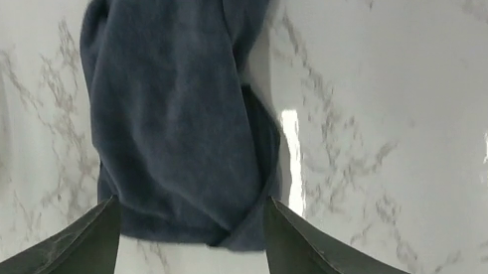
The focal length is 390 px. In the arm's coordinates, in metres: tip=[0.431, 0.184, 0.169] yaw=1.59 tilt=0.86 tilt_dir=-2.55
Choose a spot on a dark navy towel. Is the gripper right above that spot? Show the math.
Dark navy towel: at (187, 140)
Spot straight below the gripper: (306, 150)
Error right in the image ≈ -0.072 m
Error up in the image ≈ 0.008 m
Image right, in the arm's axes = (cos(yaw), sin(yaw)) = (cos(1.59), sin(1.59)) = (-0.019, 1.000)
Image up, in the arm's axes = (-sin(yaw), cos(yaw)) = (-1.000, -0.019)
Move = error right × image right + error up × image up = -0.072 × (-0.019, 1.000) + 0.008 × (-1.000, -0.019) = (-0.007, -0.072) m
Goal = tip + move = (0.431, 0.184) + (-0.007, -0.072) = (0.424, 0.112) m
Length of the move = √((-0.007)² + (-0.072)²) = 0.072 m
Lined up (within 0.02 m)? 0.072 ≥ 0.02, so no
